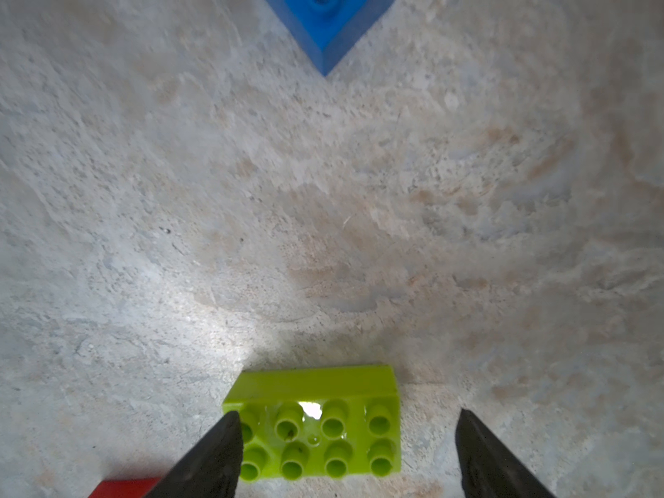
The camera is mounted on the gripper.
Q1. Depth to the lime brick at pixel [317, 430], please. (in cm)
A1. Looks like 10.0 cm.

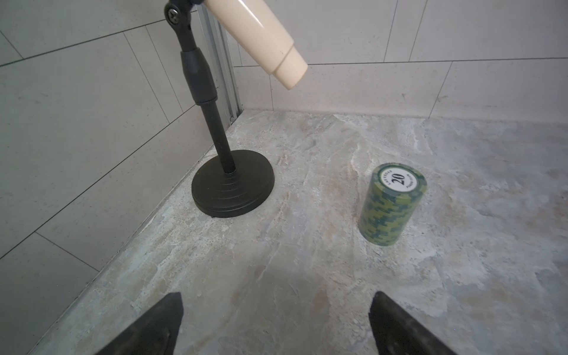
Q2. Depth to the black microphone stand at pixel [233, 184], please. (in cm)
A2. Looks like 25.6 cm.

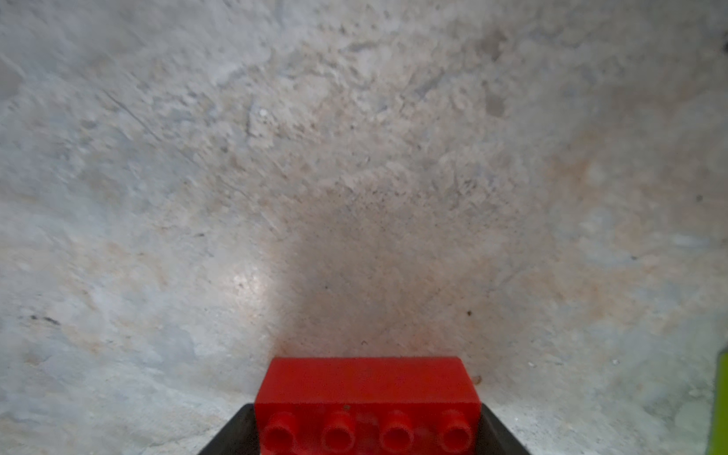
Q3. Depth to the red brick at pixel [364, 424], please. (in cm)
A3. Looks like 8.1 cm.

